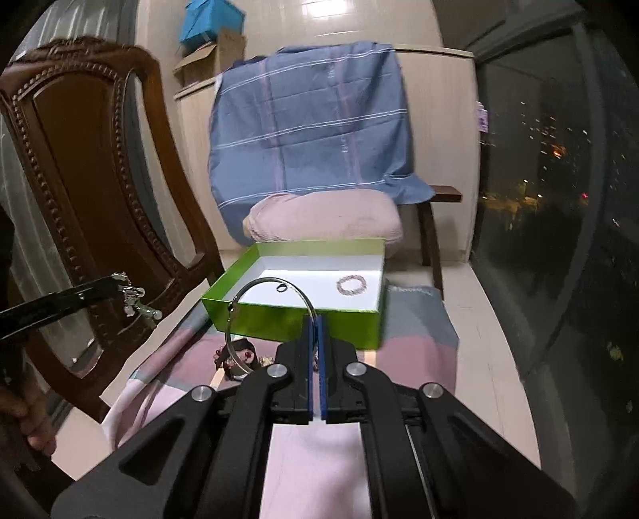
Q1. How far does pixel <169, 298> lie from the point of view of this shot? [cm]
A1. 35.3 cm

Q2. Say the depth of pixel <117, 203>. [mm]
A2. 275 mm

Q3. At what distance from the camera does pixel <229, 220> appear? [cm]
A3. 105.0 cm

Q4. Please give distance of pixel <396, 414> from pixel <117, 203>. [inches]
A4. 16.1 in

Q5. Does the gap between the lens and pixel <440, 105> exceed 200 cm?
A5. nope

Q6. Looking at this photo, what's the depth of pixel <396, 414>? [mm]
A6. 55 mm

